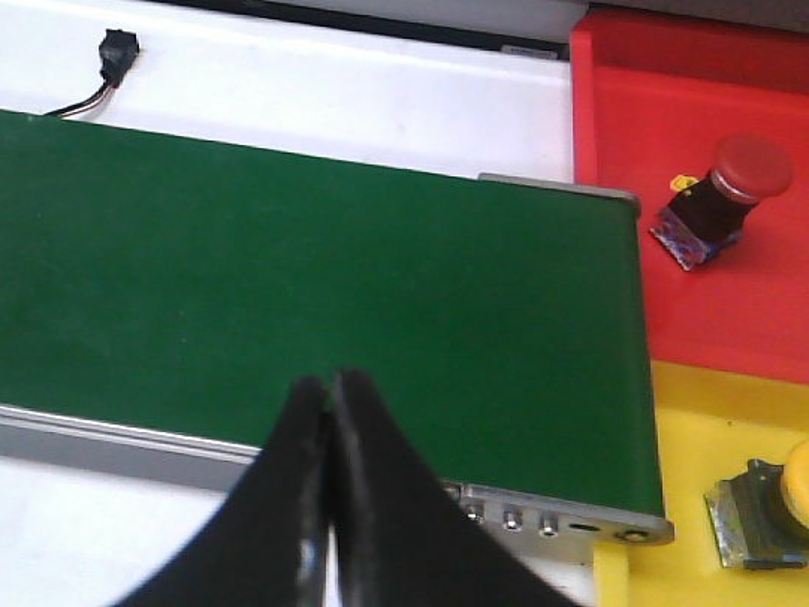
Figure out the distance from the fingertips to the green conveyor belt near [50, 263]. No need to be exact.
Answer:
Looks like 25 centimetres.
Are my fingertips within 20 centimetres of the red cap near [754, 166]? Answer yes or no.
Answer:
No
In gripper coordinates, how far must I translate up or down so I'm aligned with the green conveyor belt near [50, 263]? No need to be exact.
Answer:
The gripper should go 6 centimetres down.
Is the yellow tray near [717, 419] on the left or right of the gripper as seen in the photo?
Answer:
Pretty sure it's right.
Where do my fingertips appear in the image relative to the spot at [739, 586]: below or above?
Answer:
The fingertips appear above the spot at [739, 586] in the image.
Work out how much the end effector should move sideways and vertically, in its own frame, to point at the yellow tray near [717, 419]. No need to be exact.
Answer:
Go 19 centimetres right and 14 centimetres down.
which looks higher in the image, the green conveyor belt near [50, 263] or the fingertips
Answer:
The green conveyor belt near [50, 263] is higher in the image.
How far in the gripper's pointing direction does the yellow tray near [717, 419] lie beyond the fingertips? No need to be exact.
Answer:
That'd be 21 centimetres.
